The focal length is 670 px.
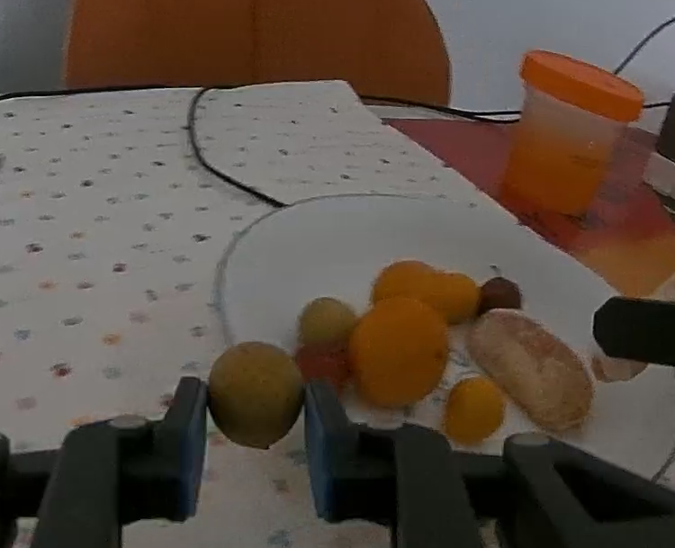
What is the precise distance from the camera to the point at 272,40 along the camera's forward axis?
0.763m

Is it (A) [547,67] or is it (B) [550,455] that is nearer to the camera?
(B) [550,455]

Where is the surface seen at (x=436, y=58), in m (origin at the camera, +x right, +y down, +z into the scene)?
(0.126, -0.261, 0.789)

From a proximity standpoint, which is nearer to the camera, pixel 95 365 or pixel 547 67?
pixel 95 365

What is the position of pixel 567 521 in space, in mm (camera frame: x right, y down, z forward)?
(28, 30, 74)

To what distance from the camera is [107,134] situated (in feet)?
1.415

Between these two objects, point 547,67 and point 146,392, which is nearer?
point 146,392

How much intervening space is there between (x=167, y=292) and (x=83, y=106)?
0.762 feet

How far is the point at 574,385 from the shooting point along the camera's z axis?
280mm

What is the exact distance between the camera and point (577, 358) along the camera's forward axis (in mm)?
292

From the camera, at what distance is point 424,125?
2.000ft

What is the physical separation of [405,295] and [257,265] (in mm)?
64

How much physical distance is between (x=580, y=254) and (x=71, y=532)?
1.445 ft

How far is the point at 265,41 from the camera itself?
2.494ft

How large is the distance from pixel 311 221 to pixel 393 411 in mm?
104

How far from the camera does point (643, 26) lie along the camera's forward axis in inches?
33.90

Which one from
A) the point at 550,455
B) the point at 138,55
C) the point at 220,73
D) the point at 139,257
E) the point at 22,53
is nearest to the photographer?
the point at 550,455

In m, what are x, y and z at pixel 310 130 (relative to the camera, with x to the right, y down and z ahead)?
(-0.020, -0.111, 0.511)

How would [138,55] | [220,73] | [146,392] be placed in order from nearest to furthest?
[146,392] < [138,55] < [220,73]

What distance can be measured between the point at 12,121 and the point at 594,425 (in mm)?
405

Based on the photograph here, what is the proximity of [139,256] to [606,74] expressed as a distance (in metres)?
0.399

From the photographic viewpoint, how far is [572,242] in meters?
0.472

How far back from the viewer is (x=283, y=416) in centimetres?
14.4
